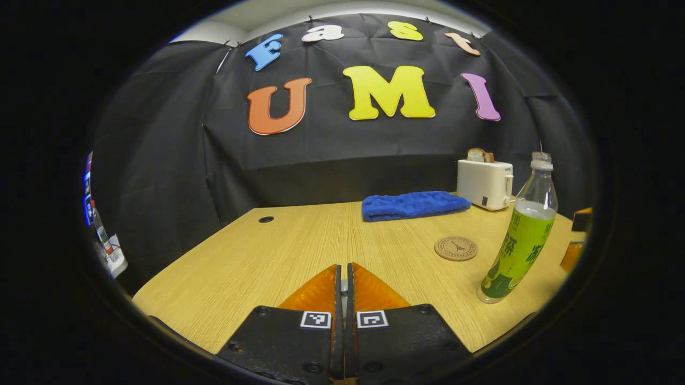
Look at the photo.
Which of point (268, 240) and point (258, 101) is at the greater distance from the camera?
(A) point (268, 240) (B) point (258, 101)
B

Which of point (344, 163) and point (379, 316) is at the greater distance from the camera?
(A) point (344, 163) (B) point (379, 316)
A

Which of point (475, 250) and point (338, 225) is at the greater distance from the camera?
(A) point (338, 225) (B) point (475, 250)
A

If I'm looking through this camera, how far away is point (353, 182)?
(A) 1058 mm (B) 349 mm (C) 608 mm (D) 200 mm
C

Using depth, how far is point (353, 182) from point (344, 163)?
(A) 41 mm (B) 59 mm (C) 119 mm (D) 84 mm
D

